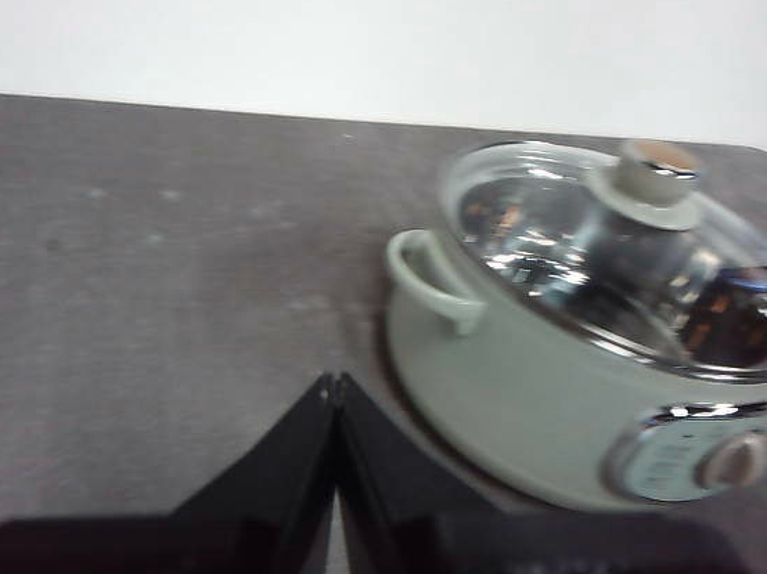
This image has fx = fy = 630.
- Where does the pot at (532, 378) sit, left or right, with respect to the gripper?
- Right
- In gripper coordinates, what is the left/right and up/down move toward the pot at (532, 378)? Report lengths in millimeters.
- Right 105 millimeters, down 100 millimeters
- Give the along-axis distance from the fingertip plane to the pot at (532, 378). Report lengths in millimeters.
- 177 millimeters
